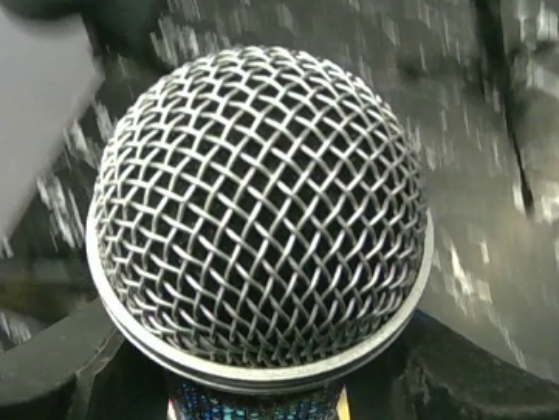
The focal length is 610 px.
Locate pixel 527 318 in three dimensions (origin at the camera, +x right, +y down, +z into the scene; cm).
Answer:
(20.3, 8.9, 50.2)

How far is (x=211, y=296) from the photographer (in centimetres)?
7.9

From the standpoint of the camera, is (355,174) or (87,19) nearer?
(355,174)

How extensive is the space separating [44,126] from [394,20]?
43.2cm

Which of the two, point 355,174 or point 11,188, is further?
point 11,188

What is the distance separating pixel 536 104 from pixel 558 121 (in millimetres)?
24

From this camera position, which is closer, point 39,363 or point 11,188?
point 39,363

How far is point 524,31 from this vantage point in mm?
550

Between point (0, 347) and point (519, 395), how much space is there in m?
0.801

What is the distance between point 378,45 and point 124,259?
565 millimetres

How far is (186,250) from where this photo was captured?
3.11 inches

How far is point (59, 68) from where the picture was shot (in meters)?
0.711

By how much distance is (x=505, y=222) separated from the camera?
0.524 meters

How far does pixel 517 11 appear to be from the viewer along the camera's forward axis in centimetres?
55.6

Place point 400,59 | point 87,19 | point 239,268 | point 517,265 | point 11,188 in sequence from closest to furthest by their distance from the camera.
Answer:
point 239,268, point 87,19, point 517,265, point 400,59, point 11,188

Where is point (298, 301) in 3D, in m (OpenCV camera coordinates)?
(0.002, 0.012, 0.080)

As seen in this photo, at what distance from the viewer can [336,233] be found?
0.084 m

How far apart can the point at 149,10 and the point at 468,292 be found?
0.350 m

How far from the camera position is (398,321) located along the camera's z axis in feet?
0.295

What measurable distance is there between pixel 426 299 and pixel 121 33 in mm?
341

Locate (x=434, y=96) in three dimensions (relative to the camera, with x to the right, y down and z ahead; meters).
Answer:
(0.146, -0.107, 0.573)

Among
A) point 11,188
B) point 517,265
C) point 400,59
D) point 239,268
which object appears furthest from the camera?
point 11,188

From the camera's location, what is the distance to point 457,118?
22.04 inches
